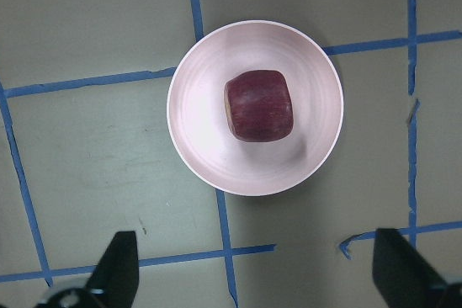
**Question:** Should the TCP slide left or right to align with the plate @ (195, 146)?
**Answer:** Left.

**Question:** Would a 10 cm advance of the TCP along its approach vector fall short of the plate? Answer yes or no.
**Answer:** Yes.

